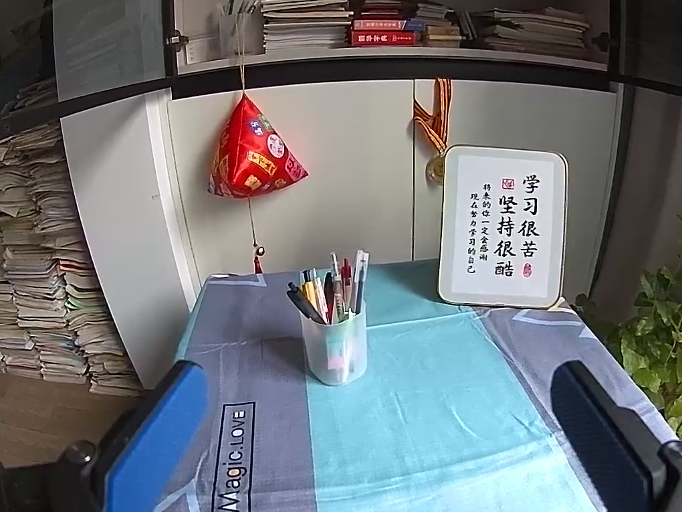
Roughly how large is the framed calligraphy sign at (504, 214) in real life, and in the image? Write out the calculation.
True size: about 24.4 cm
Edges: (500, 307), (508, 148)
Size in the image = sqrt((508 - 500)^2 + (307 - 148)^2) = 159 px
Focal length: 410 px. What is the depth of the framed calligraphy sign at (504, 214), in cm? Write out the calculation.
Depth = focal length * true size / size in the image = 410 * 24.4 / 159 = 62.9 cm
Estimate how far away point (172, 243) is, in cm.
82.2
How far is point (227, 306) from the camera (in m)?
0.619
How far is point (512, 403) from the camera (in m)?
0.437
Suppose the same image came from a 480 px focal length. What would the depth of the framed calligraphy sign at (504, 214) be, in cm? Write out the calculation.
Depth = focal length * true size / size in the image = 480 * 24.4 / 159 = 73.7 cm
